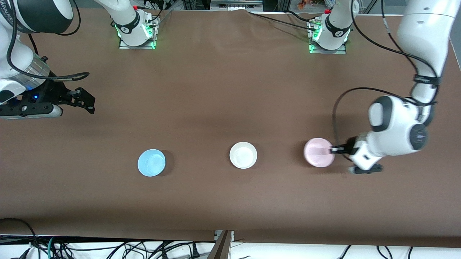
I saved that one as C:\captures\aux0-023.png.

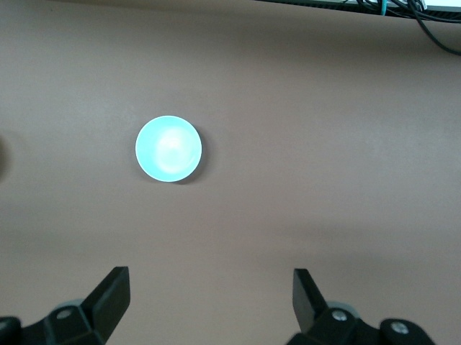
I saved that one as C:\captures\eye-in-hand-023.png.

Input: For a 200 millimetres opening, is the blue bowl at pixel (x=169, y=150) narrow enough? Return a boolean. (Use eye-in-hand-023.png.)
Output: true
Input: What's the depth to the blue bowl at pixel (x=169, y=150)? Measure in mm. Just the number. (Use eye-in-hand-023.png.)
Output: 542
